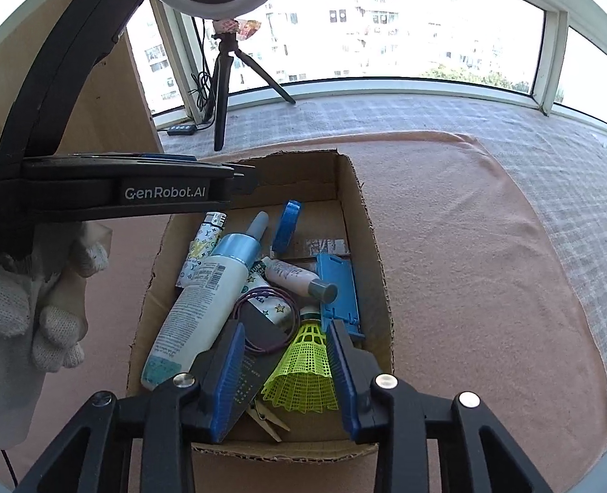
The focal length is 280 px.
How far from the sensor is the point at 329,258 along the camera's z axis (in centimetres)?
24.8

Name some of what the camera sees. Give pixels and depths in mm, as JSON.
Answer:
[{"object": "blue flat holder", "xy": [340, 290], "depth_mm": 228}, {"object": "neon-yellow shuttlecock", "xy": [306, 370], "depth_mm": 151}, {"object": "patterned lighter", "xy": [203, 249], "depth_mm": 241}]

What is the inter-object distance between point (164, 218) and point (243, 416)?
0.26 meters

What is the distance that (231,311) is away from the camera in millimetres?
195

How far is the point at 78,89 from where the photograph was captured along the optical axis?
0.206 feet

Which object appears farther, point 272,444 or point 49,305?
point 272,444

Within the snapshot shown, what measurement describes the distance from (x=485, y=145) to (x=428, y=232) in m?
0.26

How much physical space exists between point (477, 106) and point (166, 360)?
2.305ft

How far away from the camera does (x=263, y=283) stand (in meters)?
0.23

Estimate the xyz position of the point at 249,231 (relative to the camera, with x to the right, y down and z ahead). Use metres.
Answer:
(-0.054, -0.015, 0.276)

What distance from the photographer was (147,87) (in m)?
0.48

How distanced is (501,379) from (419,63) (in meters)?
0.62

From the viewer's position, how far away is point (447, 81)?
0.53 meters

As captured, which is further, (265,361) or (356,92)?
(356,92)

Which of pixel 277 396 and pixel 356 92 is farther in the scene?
pixel 356 92

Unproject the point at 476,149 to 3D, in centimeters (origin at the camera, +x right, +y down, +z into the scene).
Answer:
(27.5, -15.5, 36.6)

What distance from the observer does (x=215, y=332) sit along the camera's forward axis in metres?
0.18

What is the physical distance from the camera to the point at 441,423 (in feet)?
0.21
